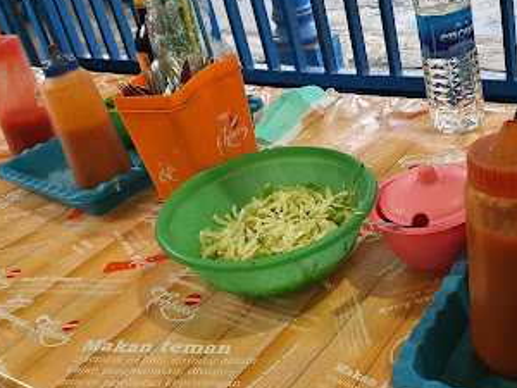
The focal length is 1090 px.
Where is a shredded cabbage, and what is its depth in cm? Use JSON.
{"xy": [276, 223], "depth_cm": 105.1}
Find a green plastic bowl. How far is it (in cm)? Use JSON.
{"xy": [243, 190], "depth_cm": 113.5}
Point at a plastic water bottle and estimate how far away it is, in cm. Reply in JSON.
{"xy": [448, 45], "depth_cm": 121.3}
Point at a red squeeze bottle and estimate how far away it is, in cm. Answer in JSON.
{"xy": [516, 252], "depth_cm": 82.6}
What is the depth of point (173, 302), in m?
1.044
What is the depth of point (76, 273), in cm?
112.8
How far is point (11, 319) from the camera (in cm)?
107.1
